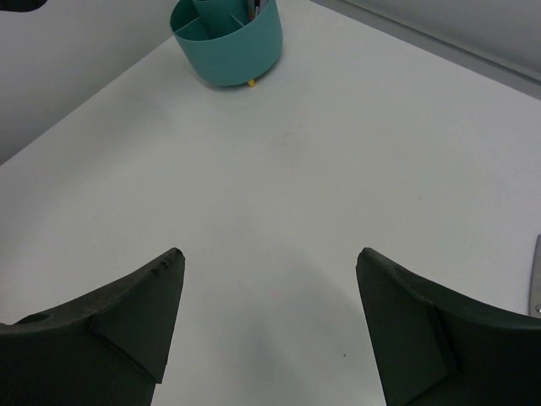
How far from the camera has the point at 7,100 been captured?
0.567 meters

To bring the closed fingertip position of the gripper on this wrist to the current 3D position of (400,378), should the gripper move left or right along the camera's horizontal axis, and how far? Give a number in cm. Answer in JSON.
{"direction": "right", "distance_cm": 4.0}

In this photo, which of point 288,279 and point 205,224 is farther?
point 205,224

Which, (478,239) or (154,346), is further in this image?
(478,239)

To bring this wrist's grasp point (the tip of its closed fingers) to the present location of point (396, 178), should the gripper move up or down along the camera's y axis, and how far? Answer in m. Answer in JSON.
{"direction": "up", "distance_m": 0.054}

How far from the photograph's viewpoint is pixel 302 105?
0.452m

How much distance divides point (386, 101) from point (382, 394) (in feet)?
1.076

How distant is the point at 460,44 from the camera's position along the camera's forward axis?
0.460 m

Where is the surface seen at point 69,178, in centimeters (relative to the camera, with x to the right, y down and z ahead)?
(-30.9, -4.0, 49.6)

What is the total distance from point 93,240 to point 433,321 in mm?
448

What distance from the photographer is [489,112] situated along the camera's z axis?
14.89 inches

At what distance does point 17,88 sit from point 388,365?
71.1 centimetres

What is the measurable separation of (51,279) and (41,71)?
1.253 ft

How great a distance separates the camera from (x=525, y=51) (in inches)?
16.57

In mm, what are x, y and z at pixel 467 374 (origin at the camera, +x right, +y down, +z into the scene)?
(38, 33, 65)

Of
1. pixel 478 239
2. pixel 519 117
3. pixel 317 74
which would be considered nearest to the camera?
pixel 478 239

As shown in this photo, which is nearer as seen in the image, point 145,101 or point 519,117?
point 519,117

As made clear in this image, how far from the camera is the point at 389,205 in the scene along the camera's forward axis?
35.6 cm

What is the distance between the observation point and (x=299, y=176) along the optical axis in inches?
15.77

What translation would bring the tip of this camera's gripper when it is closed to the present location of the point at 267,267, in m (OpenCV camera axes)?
(-0.006, 0.044, 0.208)

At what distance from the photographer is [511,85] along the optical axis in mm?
404

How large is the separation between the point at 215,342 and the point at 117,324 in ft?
0.890

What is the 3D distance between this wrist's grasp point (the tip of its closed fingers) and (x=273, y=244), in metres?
0.220

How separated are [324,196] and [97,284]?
0.291 meters

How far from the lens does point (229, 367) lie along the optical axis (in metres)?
0.319

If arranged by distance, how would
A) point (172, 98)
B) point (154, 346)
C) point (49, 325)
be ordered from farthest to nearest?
point (172, 98), point (154, 346), point (49, 325)

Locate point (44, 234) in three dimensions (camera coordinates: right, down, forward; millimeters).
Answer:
(-320, 41, 457)
